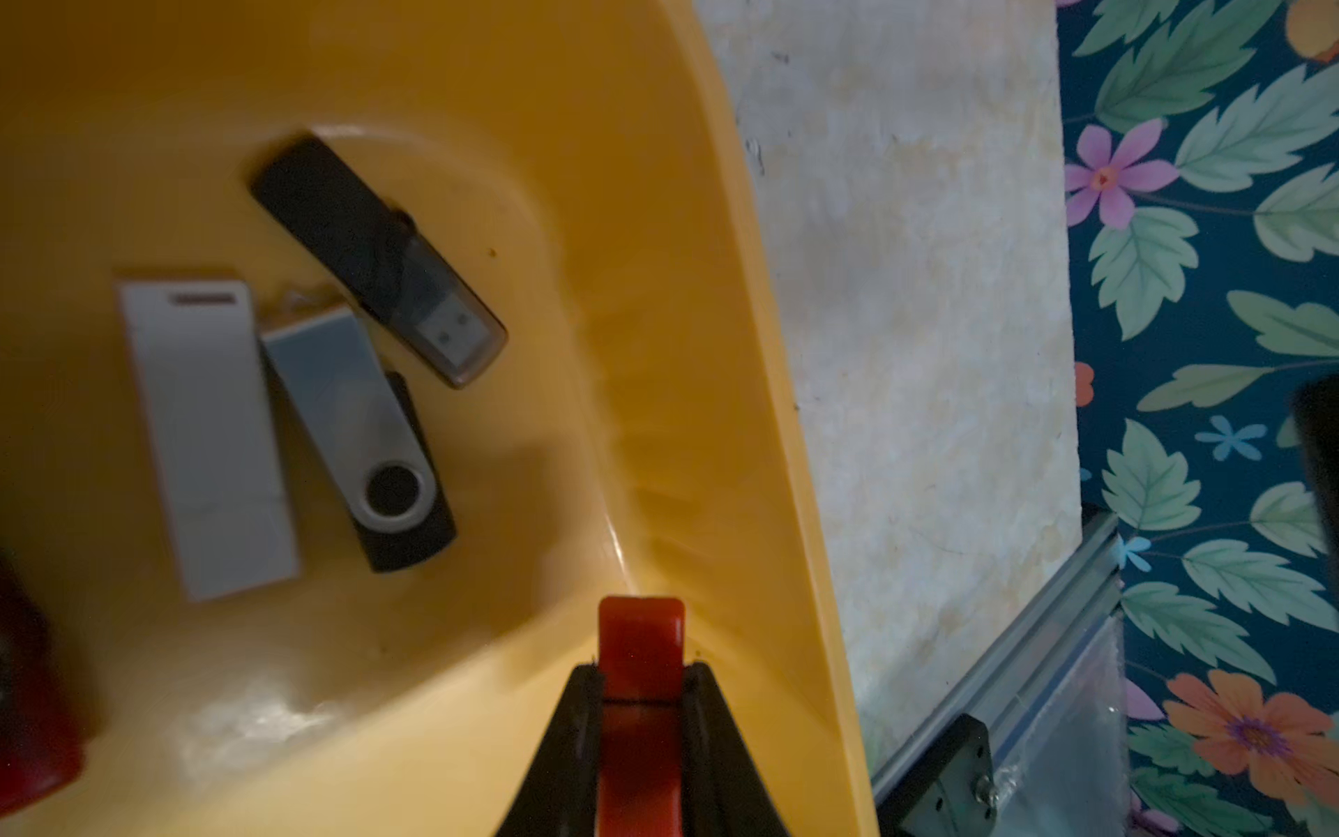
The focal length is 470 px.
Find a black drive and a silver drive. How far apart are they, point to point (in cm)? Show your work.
Black drive: at (340, 217), depth ≈ 9.7 cm
Silver drive: at (347, 405), depth ≈ 9.7 cm
Gap across the image ≈ 3.6 cm
Depth gap = 9.7 − 9.7 = 0.0 cm
Straight-line distance = √(gap across the image² + depth gap²) = √(3.6² + 0.0²) = 3.6 cm
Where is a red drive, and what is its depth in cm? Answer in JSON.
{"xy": [640, 637], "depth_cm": 8.6}
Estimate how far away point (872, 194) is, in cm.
19.8
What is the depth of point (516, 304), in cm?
12.1
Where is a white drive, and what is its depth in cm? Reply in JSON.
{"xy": [206, 434], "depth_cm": 8.8}
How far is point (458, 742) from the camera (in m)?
0.124
